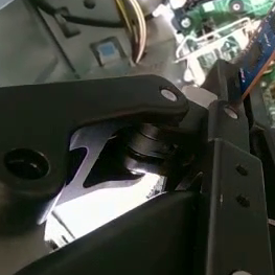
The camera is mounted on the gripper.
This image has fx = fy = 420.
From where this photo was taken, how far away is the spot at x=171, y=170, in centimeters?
11.2 centimeters.
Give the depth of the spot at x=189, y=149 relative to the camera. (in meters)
0.110 meters.
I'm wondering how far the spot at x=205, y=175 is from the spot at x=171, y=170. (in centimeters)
2.3 centimeters.
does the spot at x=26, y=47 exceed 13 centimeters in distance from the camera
Yes.
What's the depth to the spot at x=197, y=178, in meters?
0.095 meters.
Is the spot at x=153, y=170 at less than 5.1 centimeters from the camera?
No.
